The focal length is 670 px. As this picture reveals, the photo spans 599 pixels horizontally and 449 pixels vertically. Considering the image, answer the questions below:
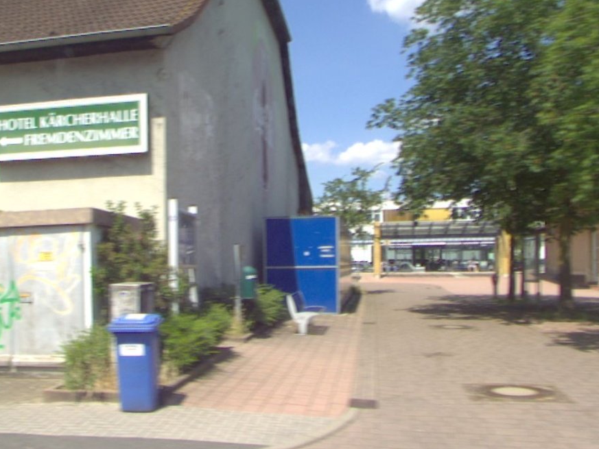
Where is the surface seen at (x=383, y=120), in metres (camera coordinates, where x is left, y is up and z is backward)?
(-2.13, 2.62, -18.69)

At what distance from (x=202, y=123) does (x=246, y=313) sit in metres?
3.70

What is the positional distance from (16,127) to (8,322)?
3.80 meters

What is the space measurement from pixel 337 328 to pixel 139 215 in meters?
7.32

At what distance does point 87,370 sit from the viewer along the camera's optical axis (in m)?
7.36

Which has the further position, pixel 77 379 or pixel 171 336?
pixel 171 336

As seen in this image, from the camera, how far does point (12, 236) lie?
8615mm

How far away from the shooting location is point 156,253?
29.6ft

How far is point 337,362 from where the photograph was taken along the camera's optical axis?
10436 mm

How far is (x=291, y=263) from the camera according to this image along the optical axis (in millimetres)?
18399

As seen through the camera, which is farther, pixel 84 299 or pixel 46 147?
pixel 46 147

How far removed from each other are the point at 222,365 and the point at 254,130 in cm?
1098

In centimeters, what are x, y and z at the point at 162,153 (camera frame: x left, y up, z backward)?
(223, 111, -1080)

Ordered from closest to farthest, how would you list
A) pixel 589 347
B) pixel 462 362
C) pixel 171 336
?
pixel 171 336
pixel 462 362
pixel 589 347

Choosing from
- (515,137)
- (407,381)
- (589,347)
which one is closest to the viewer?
(407,381)

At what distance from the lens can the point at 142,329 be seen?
634cm

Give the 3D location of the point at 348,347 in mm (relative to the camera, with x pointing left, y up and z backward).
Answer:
(-837, -2126, -12216)

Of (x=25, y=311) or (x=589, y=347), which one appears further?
(x=589, y=347)

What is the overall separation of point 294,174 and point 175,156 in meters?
18.4

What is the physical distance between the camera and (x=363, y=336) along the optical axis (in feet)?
46.2

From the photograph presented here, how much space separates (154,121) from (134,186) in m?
1.06

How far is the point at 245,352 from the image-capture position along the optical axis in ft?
35.1

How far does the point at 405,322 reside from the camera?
17.2 meters
